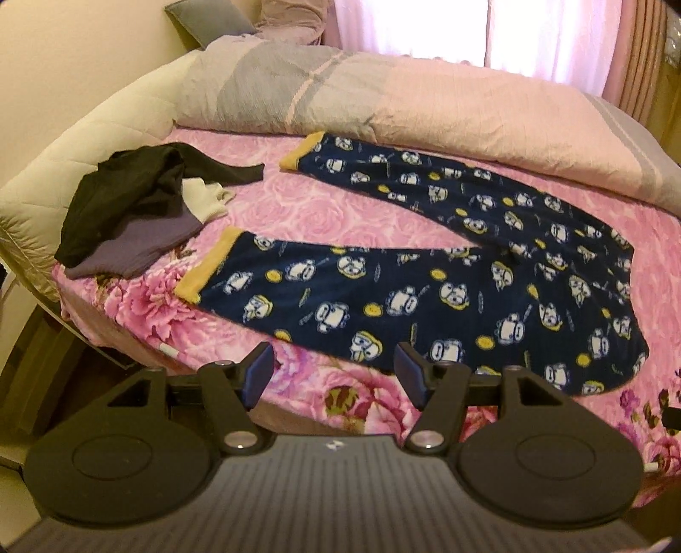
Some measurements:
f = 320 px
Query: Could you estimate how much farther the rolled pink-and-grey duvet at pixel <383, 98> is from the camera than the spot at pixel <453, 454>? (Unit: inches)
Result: 29.0 inches
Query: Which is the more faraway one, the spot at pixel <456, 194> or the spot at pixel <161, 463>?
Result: The spot at pixel <456, 194>
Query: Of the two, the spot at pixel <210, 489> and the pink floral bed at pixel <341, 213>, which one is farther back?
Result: The pink floral bed at pixel <341, 213>
